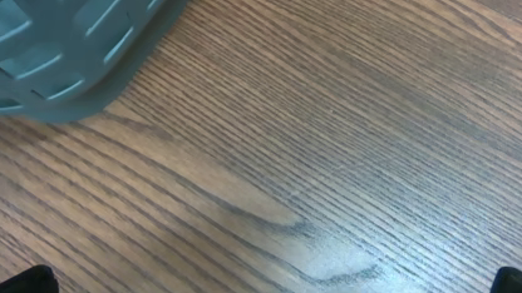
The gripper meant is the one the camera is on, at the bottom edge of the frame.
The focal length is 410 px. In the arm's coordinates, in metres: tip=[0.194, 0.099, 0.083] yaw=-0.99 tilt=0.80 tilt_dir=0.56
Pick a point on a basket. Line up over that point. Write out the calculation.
Basket: pixel (21, 8)
Where the gripper would land: (261, 290)
Gap right in the image ≈ -0.068 m
Gap up in the image ≈ 0.075 m
Image right, in the arm's axes = (cos(yaw), sin(yaw)) = (cos(-0.99), sin(-0.99)) = (0.549, -0.836)
Image up, in the arm's axes = (-sin(yaw), cos(yaw)) = (0.836, 0.549)
Move = gap right · image right + gap up · image up = -0.068 · (0.549, -0.836) + 0.075 · (0.836, 0.549) = (0.025, 0.098) m
New position = tip + move = (0.194, 0.099) + (0.025, 0.098) = (0.219, 0.197) m
Length of the move = √(0.025² + 0.098²) = 0.101 m
Already lined up (within 0.02 m)? 0.101 ≥ 0.02, so no
